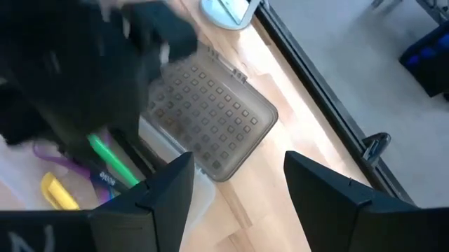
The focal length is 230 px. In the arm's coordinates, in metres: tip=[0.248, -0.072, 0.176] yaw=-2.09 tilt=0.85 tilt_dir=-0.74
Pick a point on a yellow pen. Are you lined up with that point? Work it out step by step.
Yellow pen: pixel (55, 192)
Spot straight below the gripper: (194, 209)
Offset right in the picture ≈ -0.145 m
Offset up in the picture ≈ 0.009 m
Picture right, in the arm's axes = (cos(yaw), sin(yaw)) = (cos(-2.09), sin(-2.09)) = (-0.496, -0.868)
Picture up, in the arm's axes = (-sin(yaw), cos(yaw)) = (0.868, -0.496)
Move = offset right × picture right + offset up × picture up = -0.145 × (-0.496, -0.868) + 0.009 × (0.868, -0.496) = (0.080, 0.121) m
Target = tip + move = (0.248, -0.072) + (0.080, 0.121) = (0.328, 0.049) m
Length of the move = √(0.080² + 0.121²) = 0.145 m
Lined up (within 0.02 m)? 0.145 ≥ 0.02, so no
